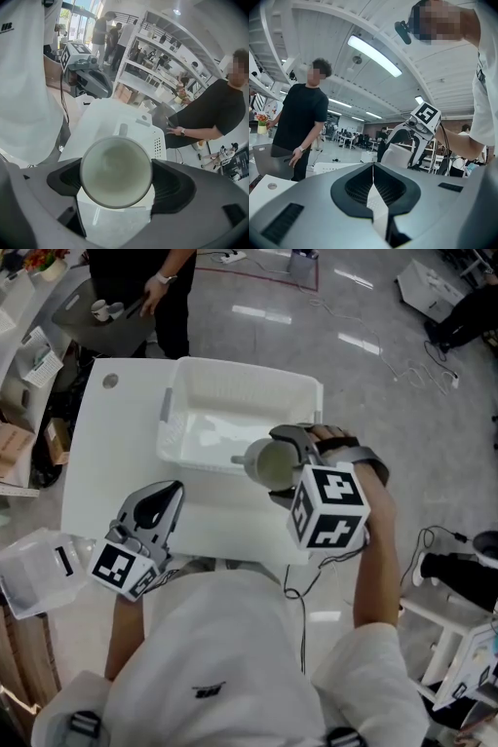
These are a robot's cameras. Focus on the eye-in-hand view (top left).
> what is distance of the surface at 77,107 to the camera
1.404 m
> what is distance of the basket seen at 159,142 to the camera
0.381 m
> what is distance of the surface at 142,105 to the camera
1.618 m
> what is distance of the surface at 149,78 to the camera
2.143 m
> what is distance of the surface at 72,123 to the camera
1.203 m
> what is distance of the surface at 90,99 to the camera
1.242 m
